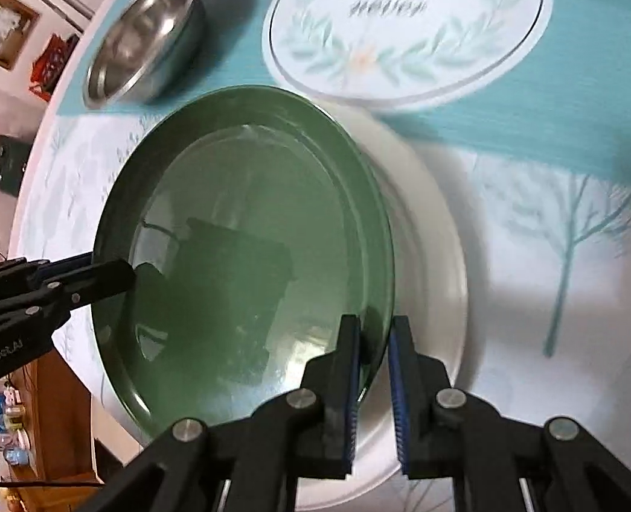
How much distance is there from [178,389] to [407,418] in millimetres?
135

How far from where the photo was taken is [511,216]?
14.8 centimetres

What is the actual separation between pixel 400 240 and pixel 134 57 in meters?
0.324

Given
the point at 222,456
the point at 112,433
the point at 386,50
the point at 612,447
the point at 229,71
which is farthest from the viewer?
the point at 112,433

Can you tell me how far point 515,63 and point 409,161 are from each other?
85 millimetres

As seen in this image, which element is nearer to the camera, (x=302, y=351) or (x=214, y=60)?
(x=302, y=351)

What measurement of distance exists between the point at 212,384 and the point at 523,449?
0.136 meters

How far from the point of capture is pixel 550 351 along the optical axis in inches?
5.21

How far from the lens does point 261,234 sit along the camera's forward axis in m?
0.156

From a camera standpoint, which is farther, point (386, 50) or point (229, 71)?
point (229, 71)

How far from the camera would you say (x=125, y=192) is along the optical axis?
7.50 inches

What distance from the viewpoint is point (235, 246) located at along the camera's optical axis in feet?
0.534

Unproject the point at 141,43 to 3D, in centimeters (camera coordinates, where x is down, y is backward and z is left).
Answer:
(-20.4, -29.5, 18.3)

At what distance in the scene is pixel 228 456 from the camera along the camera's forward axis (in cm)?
7.1

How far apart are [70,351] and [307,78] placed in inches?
13.12

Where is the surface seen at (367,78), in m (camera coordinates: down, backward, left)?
(-0.101, -0.191, -0.027)

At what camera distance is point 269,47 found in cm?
23.1

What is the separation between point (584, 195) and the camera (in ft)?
0.433

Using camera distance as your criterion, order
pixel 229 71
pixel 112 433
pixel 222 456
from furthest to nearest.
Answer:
pixel 112 433 > pixel 229 71 > pixel 222 456

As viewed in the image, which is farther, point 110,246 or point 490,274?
point 110,246

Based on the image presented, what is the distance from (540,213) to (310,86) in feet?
0.494

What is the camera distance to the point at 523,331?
139 millimetres

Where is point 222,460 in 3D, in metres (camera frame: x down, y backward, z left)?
(0.044, -0.070, 0.022)
